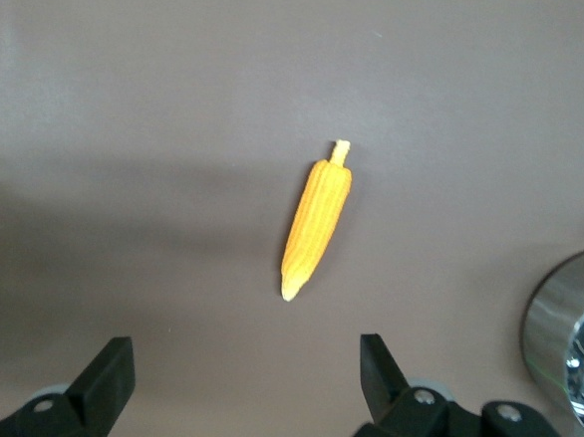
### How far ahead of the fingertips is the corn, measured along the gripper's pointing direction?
Around 29.1 cm

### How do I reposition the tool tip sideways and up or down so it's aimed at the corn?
Right: 6.6 cm / up: 0.2 cm

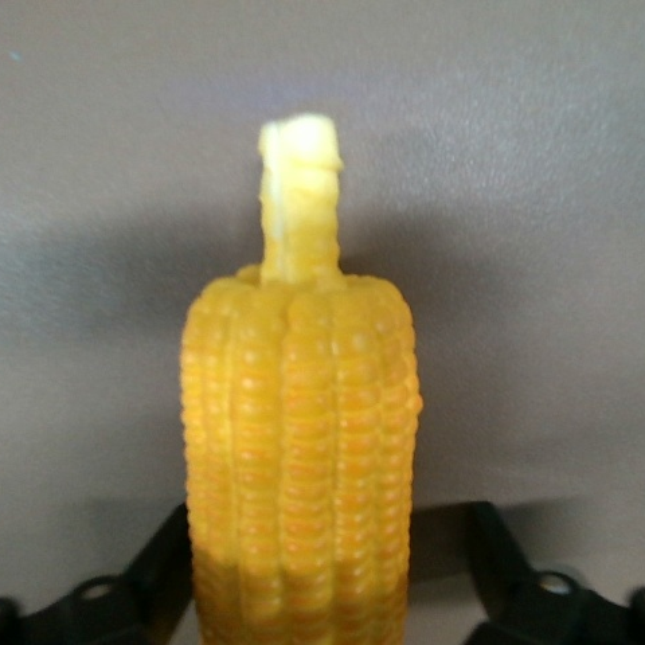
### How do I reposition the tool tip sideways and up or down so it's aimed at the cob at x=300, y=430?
Left: 0.4 cm / up: 4.6 cm

